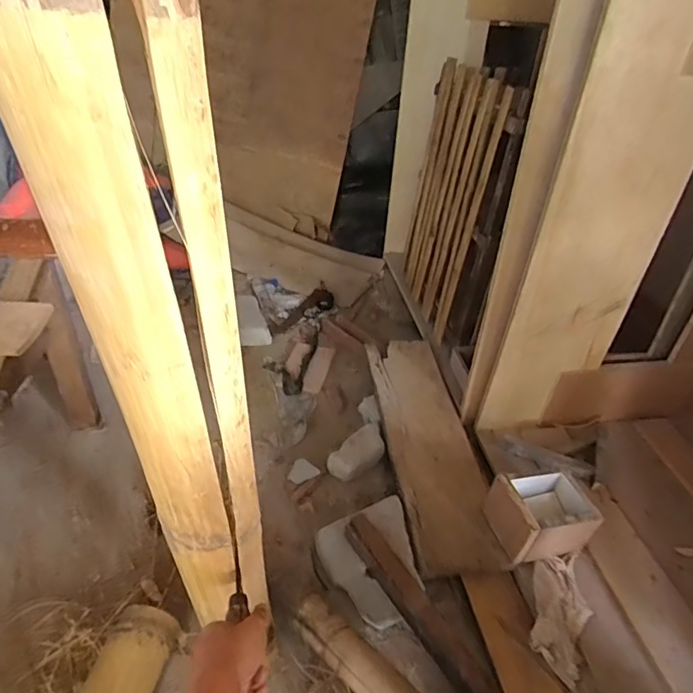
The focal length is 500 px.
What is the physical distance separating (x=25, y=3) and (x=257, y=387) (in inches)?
45.70

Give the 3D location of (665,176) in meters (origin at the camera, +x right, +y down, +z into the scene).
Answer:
(0.536, -0.287, 0.836)

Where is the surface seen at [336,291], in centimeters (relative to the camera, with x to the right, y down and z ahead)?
(-3.7, -19.7, 178.1)

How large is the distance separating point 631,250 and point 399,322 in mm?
875

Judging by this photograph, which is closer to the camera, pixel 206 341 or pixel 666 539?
pixel 206 341

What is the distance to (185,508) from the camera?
51.1 cm

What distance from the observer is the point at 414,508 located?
996mm

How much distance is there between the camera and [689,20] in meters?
0.68

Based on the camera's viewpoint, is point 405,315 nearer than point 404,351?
No

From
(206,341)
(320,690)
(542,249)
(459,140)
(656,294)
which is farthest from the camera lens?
(656,294)

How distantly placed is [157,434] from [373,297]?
1.39 meters

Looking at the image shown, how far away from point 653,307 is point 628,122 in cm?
87.0

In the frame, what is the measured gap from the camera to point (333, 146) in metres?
2.06

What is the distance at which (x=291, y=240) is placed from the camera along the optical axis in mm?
1938

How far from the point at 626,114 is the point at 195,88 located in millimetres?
737

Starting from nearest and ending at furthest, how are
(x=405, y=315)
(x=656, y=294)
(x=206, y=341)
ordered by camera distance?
(x=206, y=341), (x=656, y=294), (x=405, y=315)

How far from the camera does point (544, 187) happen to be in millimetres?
841

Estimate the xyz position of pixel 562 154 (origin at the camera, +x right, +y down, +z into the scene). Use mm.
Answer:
(348, -310, 798)

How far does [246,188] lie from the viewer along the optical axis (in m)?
2.18

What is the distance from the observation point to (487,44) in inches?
60.22

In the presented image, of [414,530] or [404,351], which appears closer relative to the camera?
[414,530]

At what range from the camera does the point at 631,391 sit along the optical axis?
1.21 metres

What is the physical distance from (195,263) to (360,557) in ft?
2.41
